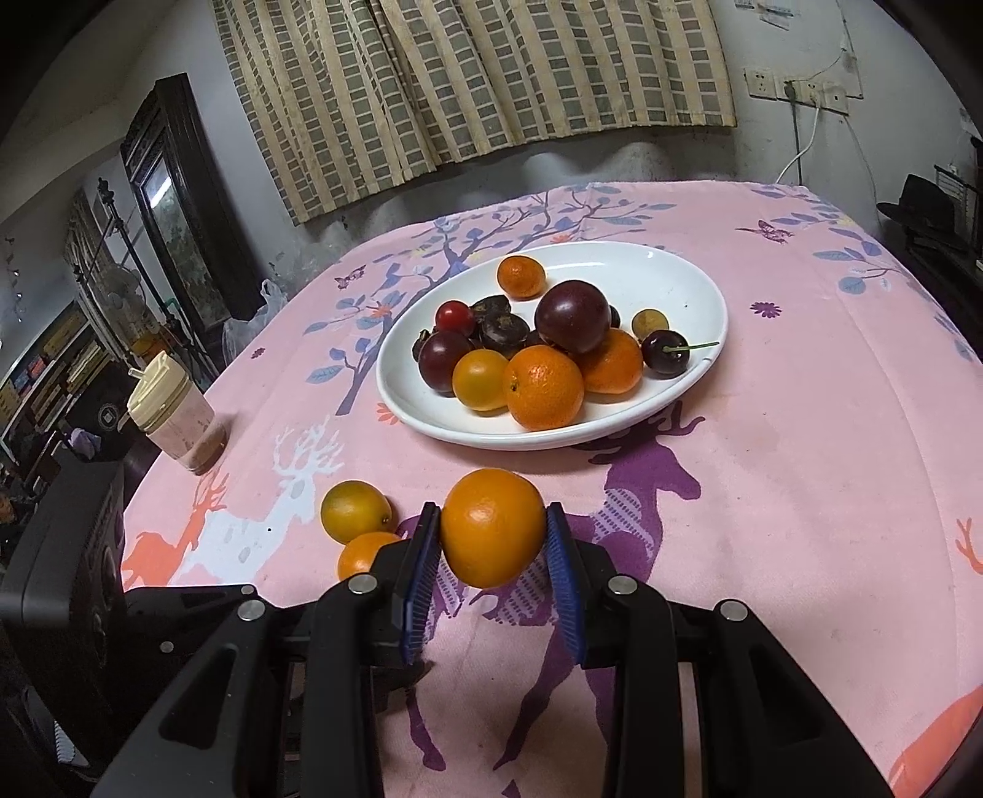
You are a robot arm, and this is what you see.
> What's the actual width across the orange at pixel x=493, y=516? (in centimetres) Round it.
3 cm
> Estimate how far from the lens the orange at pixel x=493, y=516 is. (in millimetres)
106 mm
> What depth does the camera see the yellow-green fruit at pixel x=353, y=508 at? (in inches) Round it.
7 in
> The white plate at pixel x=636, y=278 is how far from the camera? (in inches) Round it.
12 in
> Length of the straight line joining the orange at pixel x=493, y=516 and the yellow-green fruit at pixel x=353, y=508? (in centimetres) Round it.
11 cm
